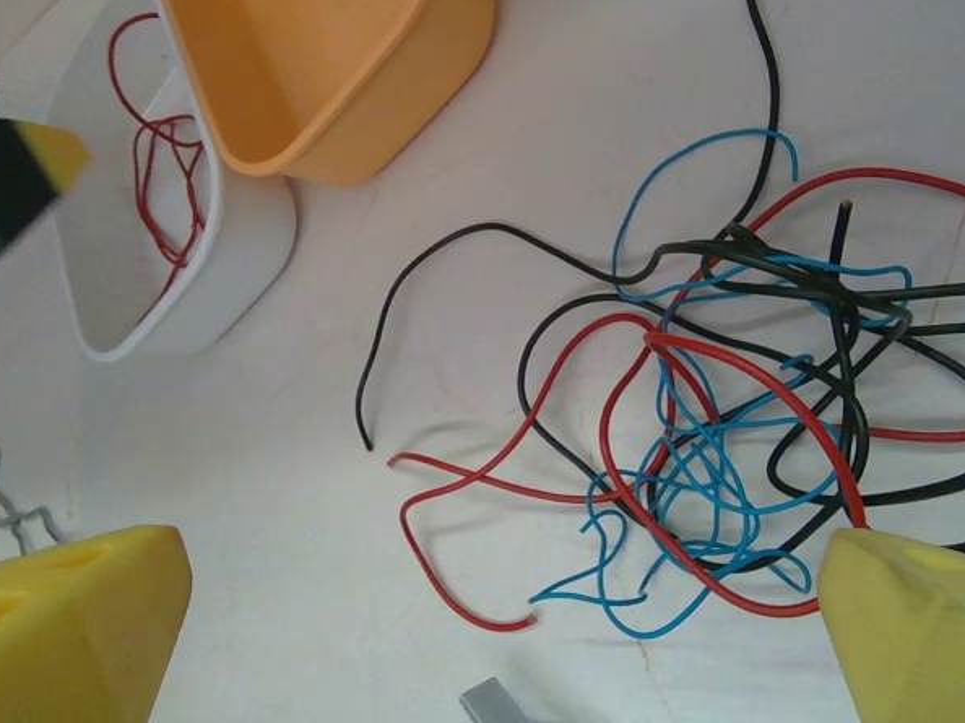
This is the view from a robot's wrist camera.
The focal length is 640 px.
Quick check: fingertips to the orange bin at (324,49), along the approach axis, how far?
Options: 16.8 cm | 35.6 cm
35.6 cm
Lining up with the orange bin — what's the left/right and up/down move for the gripper?
Options: 11.0 cm right, then 5.3 cm down | 11.0 cm left, then 5.3 cm up | 11.0 cm right, then 5.3 cm up | 11.0 cm left, then 5.3 cm down
11.0 cm left, then 5.3 cm up
